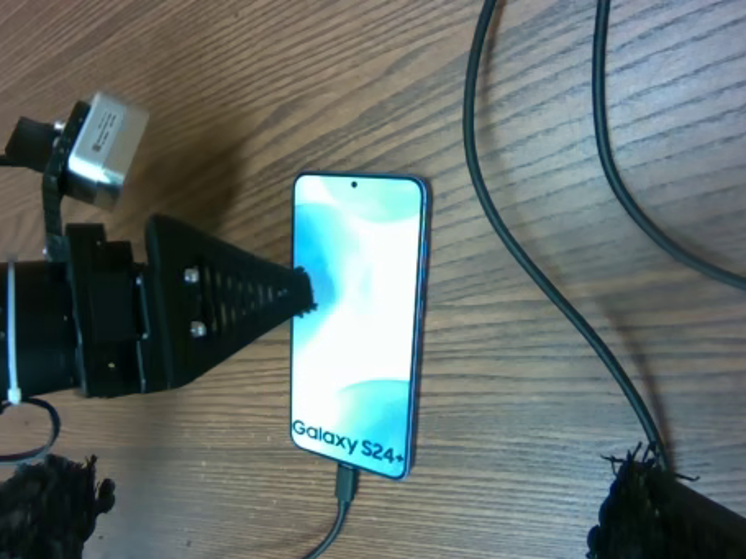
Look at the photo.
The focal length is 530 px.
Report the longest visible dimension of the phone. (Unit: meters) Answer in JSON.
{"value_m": 0.16}
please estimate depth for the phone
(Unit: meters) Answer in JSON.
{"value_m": 0.27}
